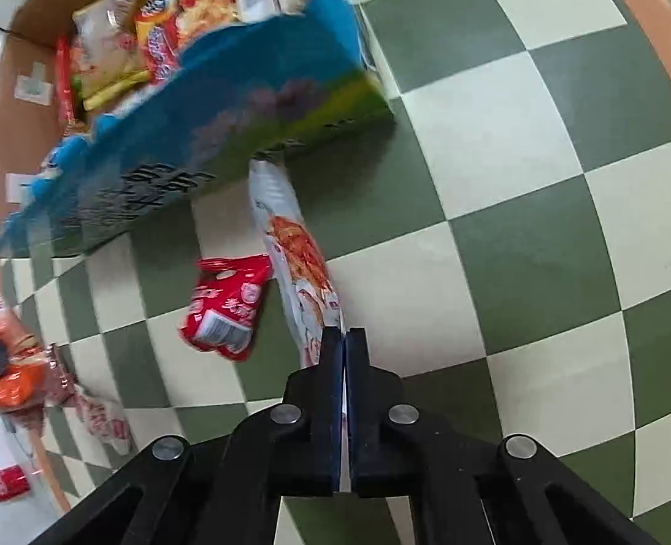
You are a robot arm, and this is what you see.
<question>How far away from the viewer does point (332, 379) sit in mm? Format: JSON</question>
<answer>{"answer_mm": 94}</answer>
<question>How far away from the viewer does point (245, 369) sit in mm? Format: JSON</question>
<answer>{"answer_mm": 254}</answer>
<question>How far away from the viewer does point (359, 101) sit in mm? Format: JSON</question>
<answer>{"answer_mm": 171}</answer>
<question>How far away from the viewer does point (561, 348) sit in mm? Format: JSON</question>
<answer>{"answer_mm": 175}</answer>
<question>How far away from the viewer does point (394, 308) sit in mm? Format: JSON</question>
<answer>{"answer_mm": 211}</answer>
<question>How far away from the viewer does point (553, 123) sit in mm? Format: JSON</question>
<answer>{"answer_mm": 168}</answer>
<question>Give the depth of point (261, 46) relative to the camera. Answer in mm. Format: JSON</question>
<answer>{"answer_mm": 107}</answer>
